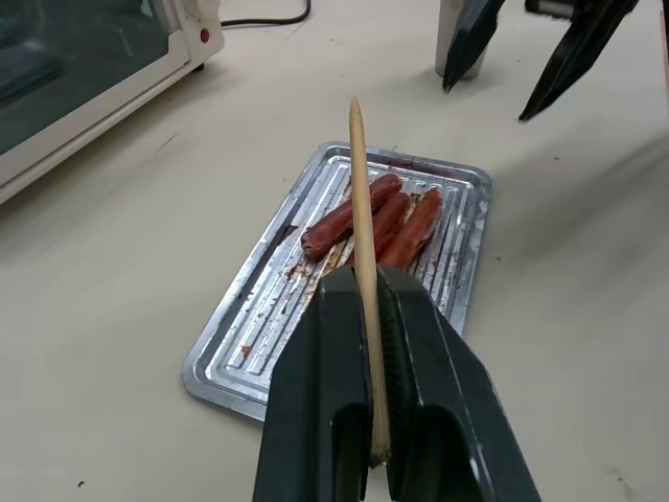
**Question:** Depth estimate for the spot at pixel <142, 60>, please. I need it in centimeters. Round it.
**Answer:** 35

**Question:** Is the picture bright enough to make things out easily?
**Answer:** Yes, the scene is evenly lit and easy to make out.

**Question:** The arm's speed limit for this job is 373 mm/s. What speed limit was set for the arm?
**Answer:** 373 mm/s

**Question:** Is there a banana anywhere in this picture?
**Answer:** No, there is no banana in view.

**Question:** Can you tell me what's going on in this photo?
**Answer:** A dark gripper holds a pointed wooden stick above a ridged metal tray with reddish sausages on a pale tabletop, with part of a white appliance and another dark gripper nearby.

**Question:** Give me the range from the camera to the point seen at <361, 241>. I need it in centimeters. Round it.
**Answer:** 10

